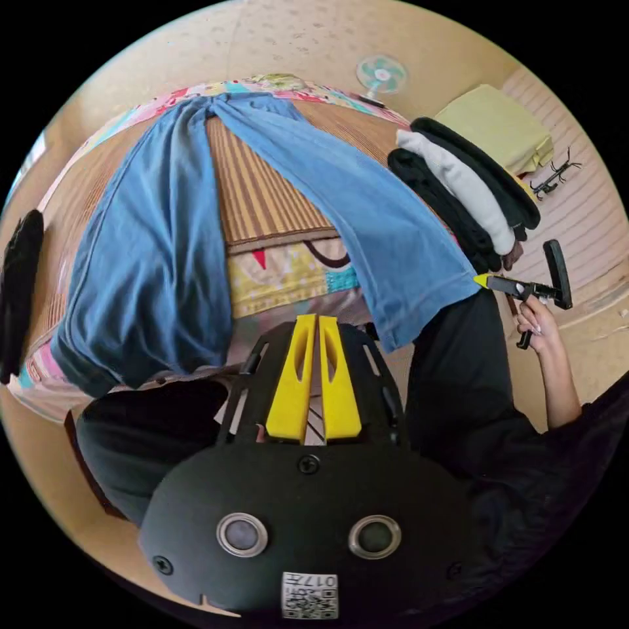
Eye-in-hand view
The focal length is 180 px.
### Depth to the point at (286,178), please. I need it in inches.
About 10 inches from the camera.

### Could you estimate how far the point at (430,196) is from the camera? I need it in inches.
About 13 inches from the camera.

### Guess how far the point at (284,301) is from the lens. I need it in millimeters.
I'd say 243 millimeters.

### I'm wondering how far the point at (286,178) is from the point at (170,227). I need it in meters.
I get 0.20 meters.

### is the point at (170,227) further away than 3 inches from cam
Yes.

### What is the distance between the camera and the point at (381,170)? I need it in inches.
Looks like 13 inches.

